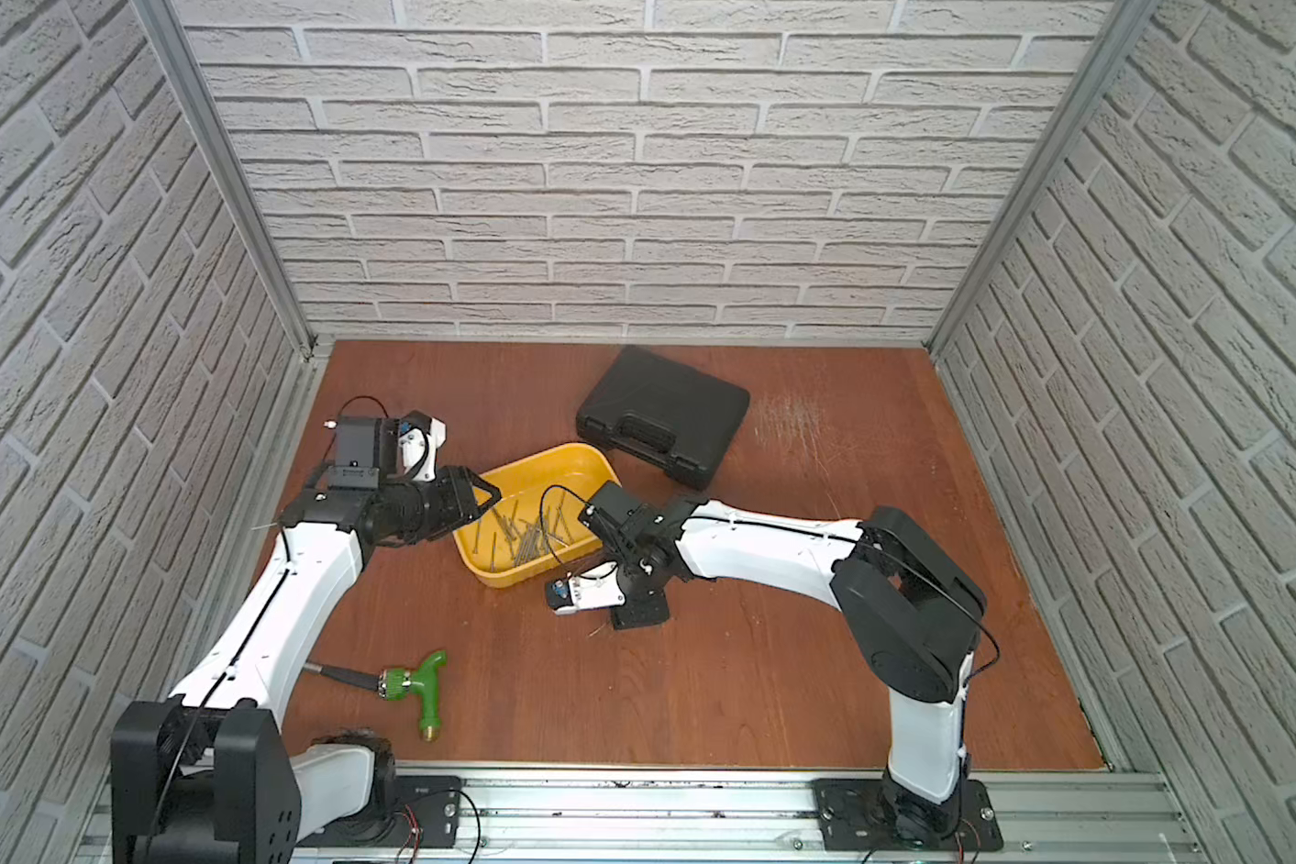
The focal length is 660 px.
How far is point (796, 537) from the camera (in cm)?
57.0
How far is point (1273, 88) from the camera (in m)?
0.65
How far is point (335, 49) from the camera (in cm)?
87.0
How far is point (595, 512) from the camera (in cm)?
75.5
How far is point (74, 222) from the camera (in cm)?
70.1
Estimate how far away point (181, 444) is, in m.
0.90
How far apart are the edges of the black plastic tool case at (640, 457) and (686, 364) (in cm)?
18.4
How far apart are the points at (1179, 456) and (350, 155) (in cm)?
113.2
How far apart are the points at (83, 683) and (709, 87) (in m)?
1.05
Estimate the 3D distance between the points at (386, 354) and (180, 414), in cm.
38.9
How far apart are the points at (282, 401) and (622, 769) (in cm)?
83.9
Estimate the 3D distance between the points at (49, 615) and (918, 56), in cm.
121.1
